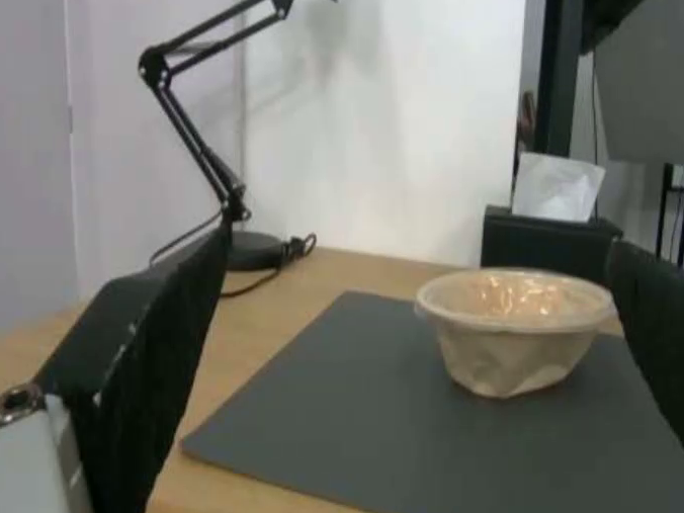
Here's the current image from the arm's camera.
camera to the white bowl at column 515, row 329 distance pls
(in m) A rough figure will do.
0.41 meters
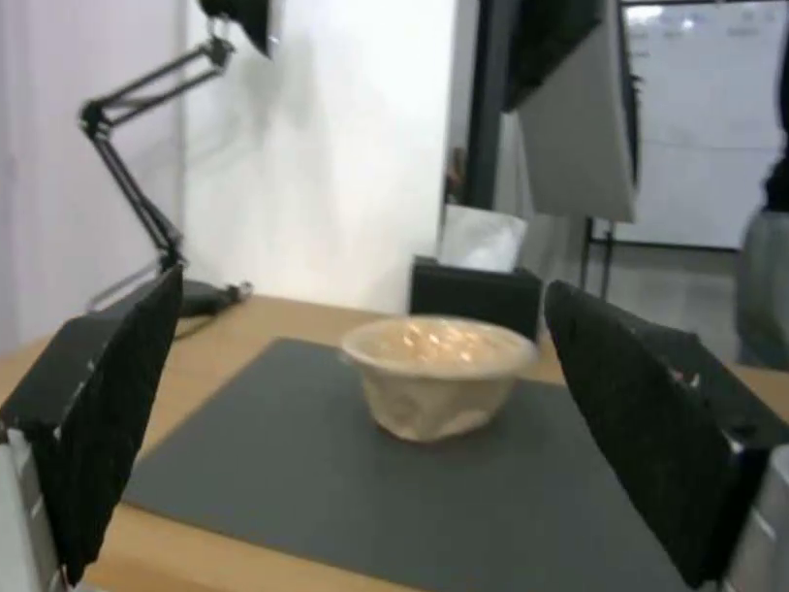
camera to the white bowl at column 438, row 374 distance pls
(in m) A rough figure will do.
0.41 meters
